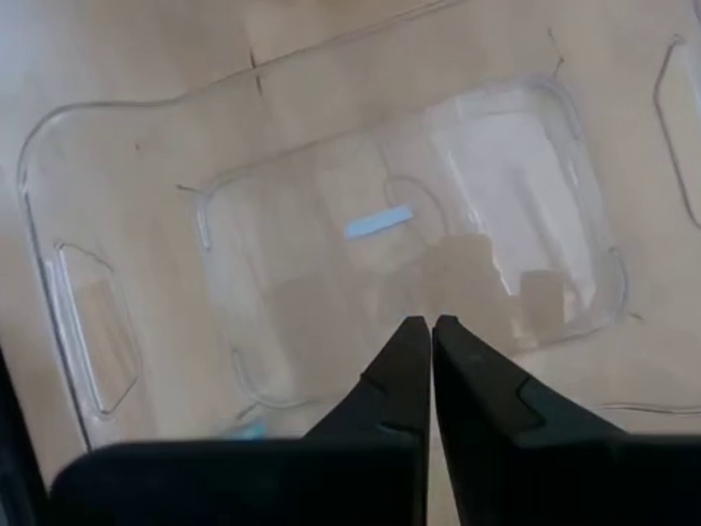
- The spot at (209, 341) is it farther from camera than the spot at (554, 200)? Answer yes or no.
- yes
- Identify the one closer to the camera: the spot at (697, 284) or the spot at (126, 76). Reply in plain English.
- Looks like the spot at (697, 284).
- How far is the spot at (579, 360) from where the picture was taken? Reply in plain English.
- Approximately 246 millimeters.
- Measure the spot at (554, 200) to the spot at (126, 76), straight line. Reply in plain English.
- Close to 275 millimeters.
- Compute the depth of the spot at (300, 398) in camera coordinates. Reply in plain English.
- About 285 millimeters from the camera.
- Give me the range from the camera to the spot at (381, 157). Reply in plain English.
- I'd estimate 272 millimeters.
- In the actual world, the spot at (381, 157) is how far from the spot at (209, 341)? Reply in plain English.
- roughly 154 millimeters
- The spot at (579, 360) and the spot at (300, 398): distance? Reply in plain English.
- approx 162 millimeters
